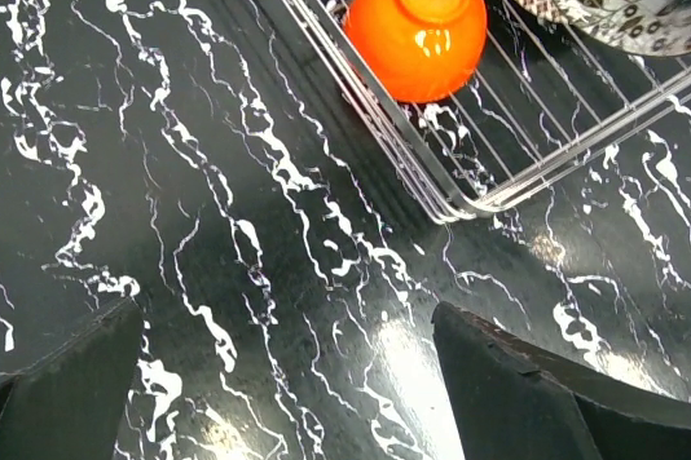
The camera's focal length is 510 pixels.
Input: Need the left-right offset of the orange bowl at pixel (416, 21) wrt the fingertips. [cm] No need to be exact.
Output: Roughly 8 cm right.
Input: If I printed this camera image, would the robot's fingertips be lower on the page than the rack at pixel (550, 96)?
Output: Yes.
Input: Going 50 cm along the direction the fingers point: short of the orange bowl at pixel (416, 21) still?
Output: no
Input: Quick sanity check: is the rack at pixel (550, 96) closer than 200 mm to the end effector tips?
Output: no
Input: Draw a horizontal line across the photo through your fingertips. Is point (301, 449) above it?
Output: No.
